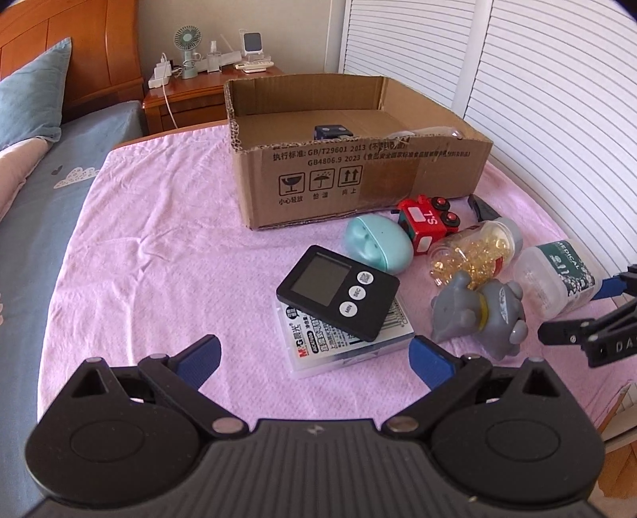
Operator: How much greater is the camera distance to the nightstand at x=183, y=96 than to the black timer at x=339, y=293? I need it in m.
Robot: 0.522
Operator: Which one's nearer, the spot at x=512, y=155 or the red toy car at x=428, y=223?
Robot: red toy car at x=428, y=223
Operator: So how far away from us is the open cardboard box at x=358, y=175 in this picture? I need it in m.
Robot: 0.231
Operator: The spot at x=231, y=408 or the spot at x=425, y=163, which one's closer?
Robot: spot at x=231, y=408
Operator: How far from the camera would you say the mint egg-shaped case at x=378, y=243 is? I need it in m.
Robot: 0.213
